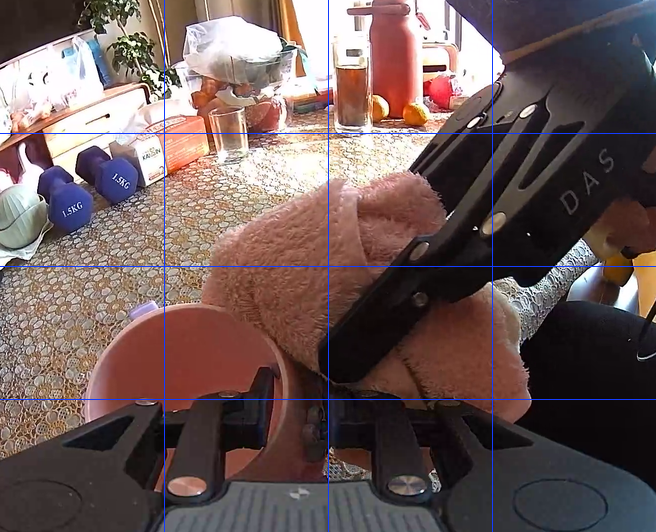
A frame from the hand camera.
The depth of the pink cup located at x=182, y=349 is 14.8cm.
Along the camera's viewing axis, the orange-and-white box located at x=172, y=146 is 49.3cm out.
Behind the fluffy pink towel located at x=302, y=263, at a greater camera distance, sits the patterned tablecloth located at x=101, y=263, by 23.0cm.
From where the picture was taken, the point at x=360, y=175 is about 47.6cm away.
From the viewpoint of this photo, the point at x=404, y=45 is 58.7cm away.
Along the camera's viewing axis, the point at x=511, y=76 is 13.4cm out.
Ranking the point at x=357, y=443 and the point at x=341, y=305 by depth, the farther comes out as the point at x=341, y=305.
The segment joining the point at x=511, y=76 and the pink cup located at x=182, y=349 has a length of 18.6cm.
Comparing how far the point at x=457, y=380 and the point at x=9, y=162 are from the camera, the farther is the point at x=9, y=162.
